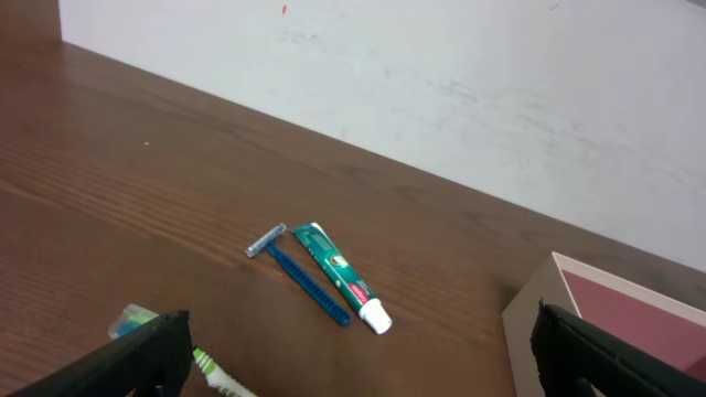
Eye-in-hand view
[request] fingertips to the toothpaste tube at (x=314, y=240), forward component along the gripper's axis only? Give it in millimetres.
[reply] Approximately 235 mm.
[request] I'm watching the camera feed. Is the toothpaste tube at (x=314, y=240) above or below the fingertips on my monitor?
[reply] Above.
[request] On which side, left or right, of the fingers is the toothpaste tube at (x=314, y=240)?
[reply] Left.
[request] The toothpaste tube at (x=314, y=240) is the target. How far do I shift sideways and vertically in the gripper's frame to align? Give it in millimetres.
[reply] 42 mm left, then 124 mm down.
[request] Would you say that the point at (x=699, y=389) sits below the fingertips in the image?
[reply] Yes.
